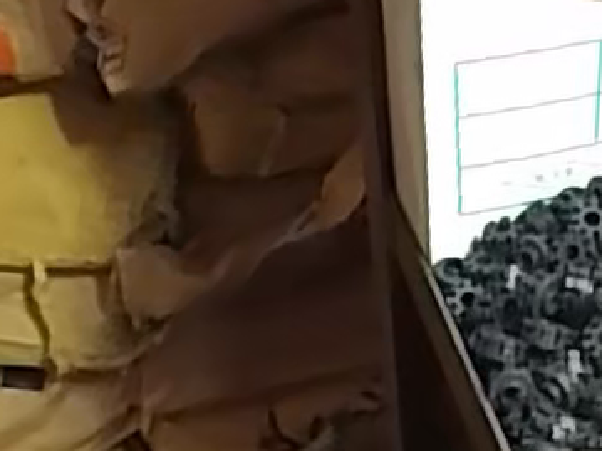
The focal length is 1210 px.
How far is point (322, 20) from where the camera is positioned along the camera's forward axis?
3.196ft

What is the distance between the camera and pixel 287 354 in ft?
4.081

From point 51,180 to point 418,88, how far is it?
610 millimetres

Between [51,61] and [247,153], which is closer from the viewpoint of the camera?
[51,61]

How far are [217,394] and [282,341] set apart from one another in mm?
92

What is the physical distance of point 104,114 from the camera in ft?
3.569

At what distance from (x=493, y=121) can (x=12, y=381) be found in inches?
33.23

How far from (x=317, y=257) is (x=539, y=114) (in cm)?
67.0

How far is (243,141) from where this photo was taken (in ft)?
3.599

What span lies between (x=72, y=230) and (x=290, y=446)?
0.368 meters

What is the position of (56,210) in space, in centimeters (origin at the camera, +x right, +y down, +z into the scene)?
(-21.0, -1.4, 108.6)

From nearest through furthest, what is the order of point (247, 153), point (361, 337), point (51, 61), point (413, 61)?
point (413, 61) → point (51, 61) → point (247, 153) → point (361, 337)

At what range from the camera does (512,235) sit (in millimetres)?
539

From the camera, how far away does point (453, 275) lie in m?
0.554

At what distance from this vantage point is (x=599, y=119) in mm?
529

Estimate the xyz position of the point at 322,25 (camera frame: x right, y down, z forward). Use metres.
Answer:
(0.018, -0.161, 0.980)

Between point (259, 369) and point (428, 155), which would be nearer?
point (428, 155)

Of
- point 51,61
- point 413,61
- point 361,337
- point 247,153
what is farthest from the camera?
point 361,337

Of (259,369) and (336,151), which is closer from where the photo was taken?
(336,151)

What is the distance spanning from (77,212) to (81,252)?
36 mm

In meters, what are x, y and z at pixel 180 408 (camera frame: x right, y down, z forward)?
(-0.122, 0.187, 1.275)

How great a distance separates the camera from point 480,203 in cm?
54.6

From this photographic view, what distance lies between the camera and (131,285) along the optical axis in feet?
3.476
